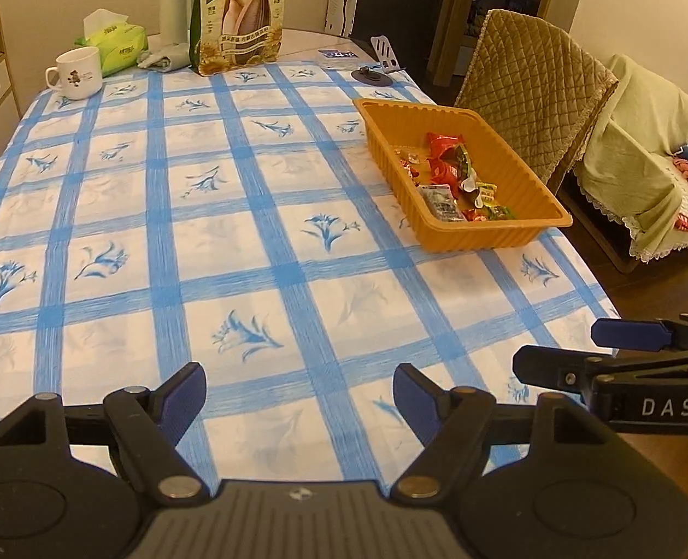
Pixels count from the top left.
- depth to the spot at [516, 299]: 42.9 cm
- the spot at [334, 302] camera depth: 38.1 cm
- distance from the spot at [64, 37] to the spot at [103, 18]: 72.3 cm
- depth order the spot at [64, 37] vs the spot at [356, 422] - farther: The spot at [64, 37]
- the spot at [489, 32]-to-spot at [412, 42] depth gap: 20.2 cm
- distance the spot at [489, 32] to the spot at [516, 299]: 92.3 cm
